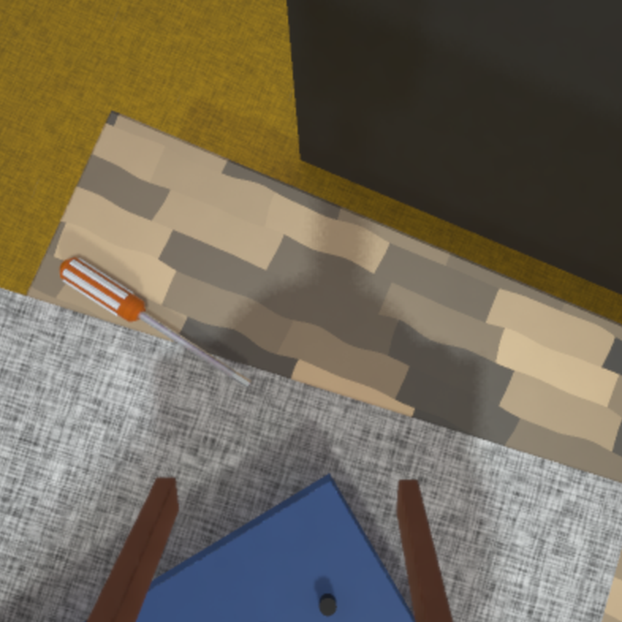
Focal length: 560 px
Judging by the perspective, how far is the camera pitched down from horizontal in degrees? 83°.
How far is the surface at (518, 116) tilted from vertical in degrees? 0°.
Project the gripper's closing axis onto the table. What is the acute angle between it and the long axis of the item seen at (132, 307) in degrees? 32°.
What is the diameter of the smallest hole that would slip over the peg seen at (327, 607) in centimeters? 1 centimeter.
